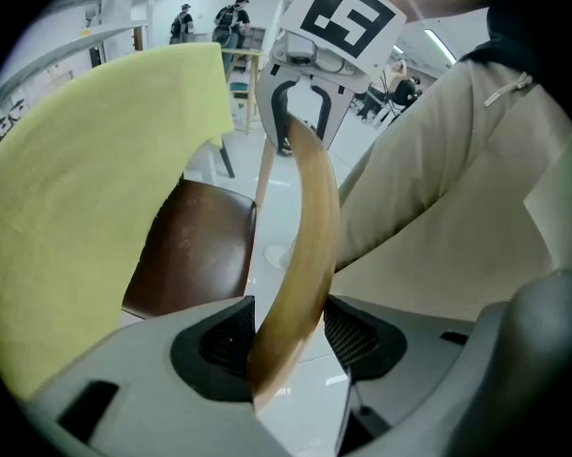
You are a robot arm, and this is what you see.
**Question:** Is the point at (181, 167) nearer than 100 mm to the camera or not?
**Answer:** no

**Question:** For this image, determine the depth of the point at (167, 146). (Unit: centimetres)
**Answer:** 19.0 cm

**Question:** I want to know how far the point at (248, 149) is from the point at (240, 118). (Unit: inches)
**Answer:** 24.6 in

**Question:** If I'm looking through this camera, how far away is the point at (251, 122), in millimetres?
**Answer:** 1334 mm

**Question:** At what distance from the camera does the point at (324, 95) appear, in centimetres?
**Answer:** 11.9 cm

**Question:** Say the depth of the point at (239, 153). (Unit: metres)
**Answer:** 1.083 m

